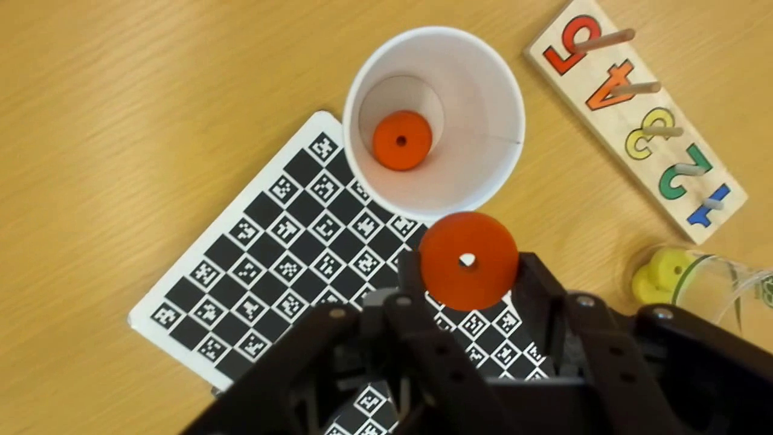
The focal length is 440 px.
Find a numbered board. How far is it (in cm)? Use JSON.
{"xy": [583, 74], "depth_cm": 30.9}
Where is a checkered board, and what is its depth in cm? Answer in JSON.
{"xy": [299, 248], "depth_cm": 31.5}
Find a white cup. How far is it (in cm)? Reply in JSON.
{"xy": [436, 74], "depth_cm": 26.8}
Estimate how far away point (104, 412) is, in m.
0.340
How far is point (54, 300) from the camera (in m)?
0.315
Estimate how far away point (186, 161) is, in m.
0.303
